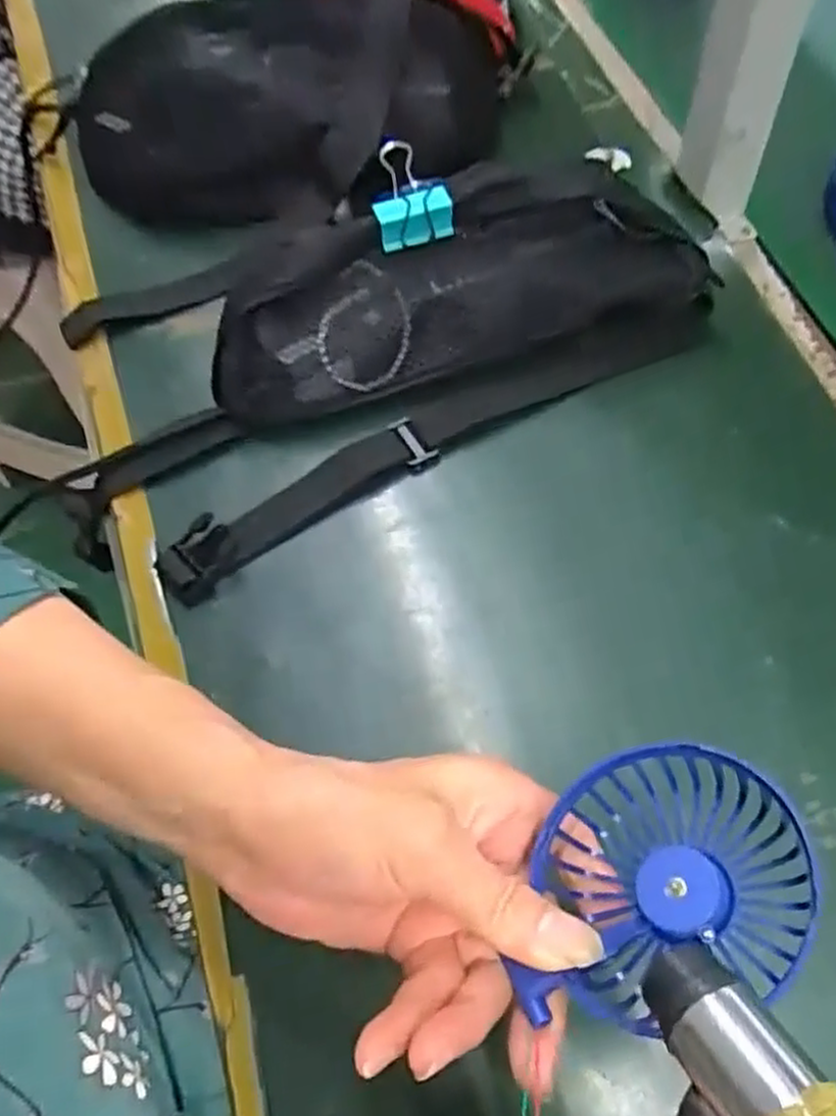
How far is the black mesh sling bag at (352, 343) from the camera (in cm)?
41.9
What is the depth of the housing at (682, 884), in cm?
24.8
